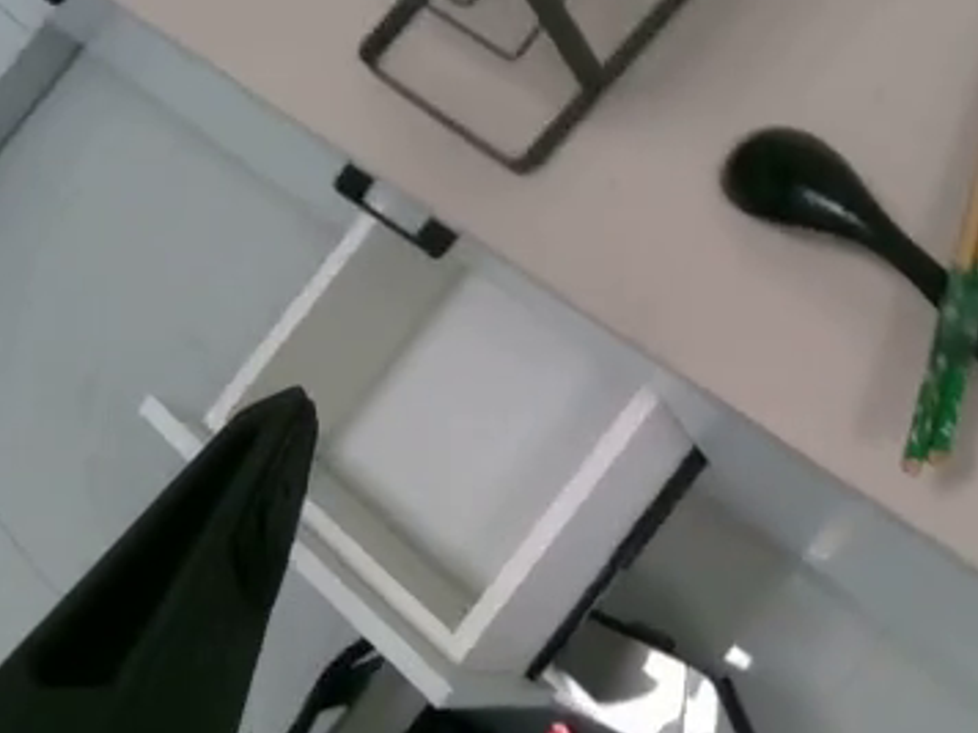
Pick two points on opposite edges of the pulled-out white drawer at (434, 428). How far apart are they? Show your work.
True size ≈ 31.9 cm
Edges: (300, 295), (590, 584)
Size in the image = sqrt((590 - 300)^2 + (584 - 295)^2) = 409 px
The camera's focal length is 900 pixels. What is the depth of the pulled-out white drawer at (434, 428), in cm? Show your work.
Depth = focal length * true size / size in the image = 900 * 31.9 / 409 = 70.2 cm
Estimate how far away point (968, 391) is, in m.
0.294
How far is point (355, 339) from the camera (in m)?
0.759
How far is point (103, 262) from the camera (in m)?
1.453
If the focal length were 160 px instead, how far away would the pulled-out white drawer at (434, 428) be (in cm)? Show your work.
Depth = focal length * true size / size in the image = 160 * 31.9 / 409 = 12.5 cm
